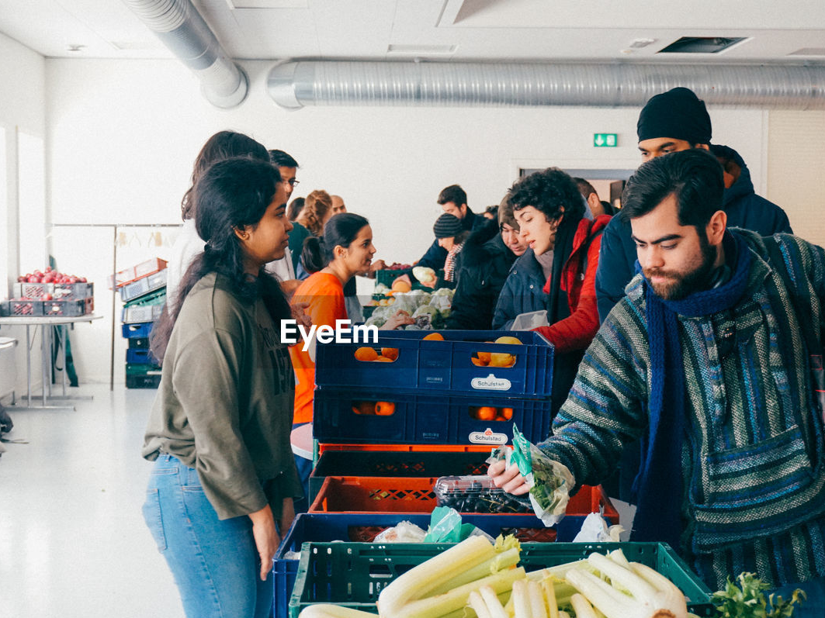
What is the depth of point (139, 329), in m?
8.414
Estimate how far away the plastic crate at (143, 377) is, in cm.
848.4
